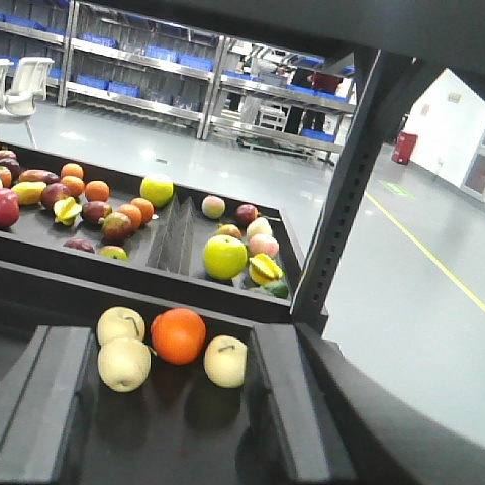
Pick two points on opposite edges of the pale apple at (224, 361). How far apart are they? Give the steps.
Actual size ≈ 8.1 cm
Endpoints: (222, 386), (227, 336)
Size in the image = √((227 − 222)² + (386 − 336)²) = 50 px
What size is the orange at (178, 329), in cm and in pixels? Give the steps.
Actual size ≈ 9.3 cm
Endpoints: (178, 308), (178, 364)
Size in the image = 364 − 308 = 56 px
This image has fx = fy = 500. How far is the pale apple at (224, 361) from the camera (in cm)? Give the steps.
Depth = focal length × actual size ÷ size in the image = 500 × 8.1 ÷ 50 = 81.0 cm
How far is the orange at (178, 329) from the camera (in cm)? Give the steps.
Depth = focal length × actual size ÷ size in the image = 500 × 9.3 ÷ 56 = 83.0 cm
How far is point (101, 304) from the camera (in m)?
0.920
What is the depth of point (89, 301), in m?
0.921
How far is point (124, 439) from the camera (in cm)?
68.3
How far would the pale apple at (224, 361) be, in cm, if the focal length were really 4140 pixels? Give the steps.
Depth = focal length × actual size ÷ size in the image = 4140 × 8.1 ÷ 50 = 670.7 cm
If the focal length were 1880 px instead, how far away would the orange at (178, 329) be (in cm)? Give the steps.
Depth = focal length × actual size ÷ size in the image = 1880 × 9.3 ÷ 56 = 312.2 cm
